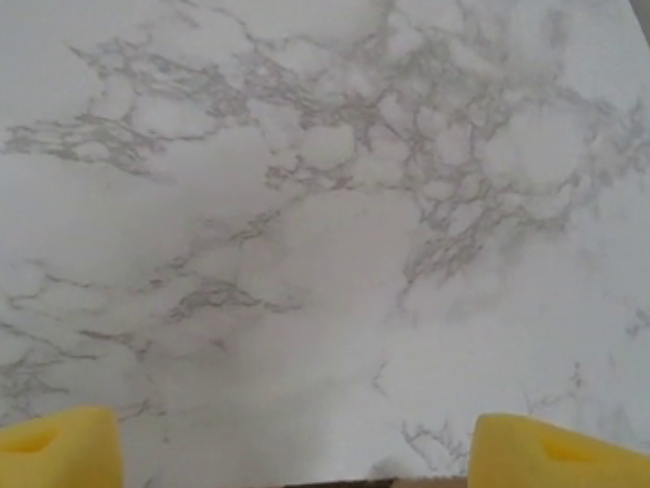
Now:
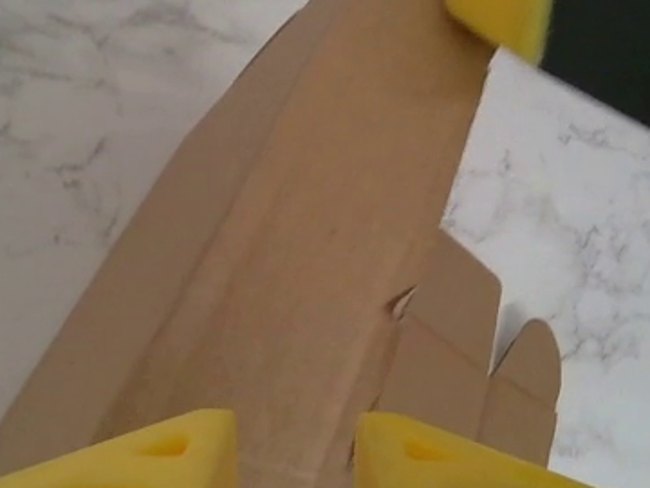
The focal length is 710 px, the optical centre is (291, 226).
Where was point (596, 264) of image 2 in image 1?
out of view
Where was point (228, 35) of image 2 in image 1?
[282, 302]
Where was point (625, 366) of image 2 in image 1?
out of view
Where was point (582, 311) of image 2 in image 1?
out of view
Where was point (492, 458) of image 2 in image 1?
on the gripper
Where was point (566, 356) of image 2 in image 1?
out of view
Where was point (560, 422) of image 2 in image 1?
out of view
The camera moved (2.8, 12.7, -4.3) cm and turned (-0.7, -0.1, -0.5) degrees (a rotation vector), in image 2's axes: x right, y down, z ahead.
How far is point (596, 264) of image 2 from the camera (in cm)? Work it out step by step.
Match in image 1: out of view, so can't triangulate
Depth ≈ 48.2 cm
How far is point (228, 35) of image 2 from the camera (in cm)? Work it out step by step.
Match in image 1: (282, 302)
Lens distortion: small
Without the rotation = (282, 302) rotated by (0.7, 0.1, 0.5) degrees = (283, 293)
Disparity in y = 293 - 35 = 258 px
Pixels from centre = 293 - 226 = 67 px
Depth = (focal length × move down - pixels from centre × move ahead) / disparity = (710 × 12.7 - 67 × (-4.3)) / 258 = (9017 - (-288.1)) / 258 = 9305.1 / 258 = 36.1 cm
